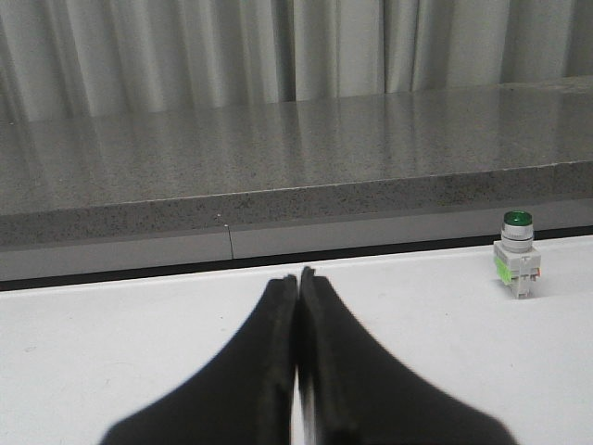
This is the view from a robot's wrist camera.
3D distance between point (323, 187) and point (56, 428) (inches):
12.8
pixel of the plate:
plate not visible
